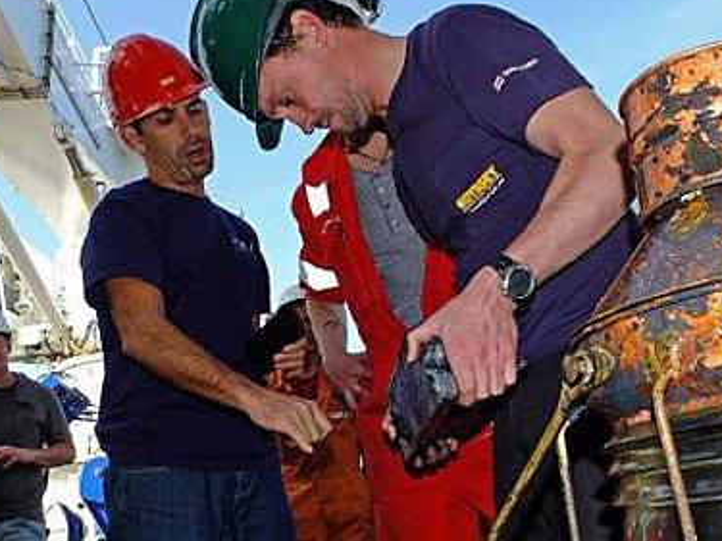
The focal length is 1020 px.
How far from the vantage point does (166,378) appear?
8.21 ft

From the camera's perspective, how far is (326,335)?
312 centimetres

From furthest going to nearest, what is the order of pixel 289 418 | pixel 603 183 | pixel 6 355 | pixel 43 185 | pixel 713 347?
pixel 43 185 > pixel 6 355 > pixel 289 418 > pixel 603 183 > pixel 713 347

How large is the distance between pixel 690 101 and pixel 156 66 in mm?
2156

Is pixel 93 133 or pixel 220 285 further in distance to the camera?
pixel 93 133

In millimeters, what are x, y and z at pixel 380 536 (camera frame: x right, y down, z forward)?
(52, 714, 2735)

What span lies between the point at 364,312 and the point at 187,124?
2.58 ft

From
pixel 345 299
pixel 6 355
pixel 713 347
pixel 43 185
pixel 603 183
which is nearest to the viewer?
pixel 713 347

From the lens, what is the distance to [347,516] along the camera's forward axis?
571 cm

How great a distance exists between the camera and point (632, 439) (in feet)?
3.38

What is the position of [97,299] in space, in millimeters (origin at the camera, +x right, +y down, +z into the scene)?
(-675, 75, 2687)

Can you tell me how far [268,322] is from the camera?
2904 millimetres

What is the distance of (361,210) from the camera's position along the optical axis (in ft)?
9.01

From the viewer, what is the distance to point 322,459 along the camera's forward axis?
230 inches

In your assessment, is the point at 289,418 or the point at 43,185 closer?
the point at 289,418

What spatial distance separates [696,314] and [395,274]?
1769mm

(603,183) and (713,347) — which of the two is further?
(603,183)

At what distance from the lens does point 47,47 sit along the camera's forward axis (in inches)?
392

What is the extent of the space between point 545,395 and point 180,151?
1.59m

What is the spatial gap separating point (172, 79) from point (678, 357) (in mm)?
2278

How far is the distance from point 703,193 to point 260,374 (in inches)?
79.9

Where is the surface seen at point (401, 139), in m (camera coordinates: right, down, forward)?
(0.07, -0.24, 1.84)

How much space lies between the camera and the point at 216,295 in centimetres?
282
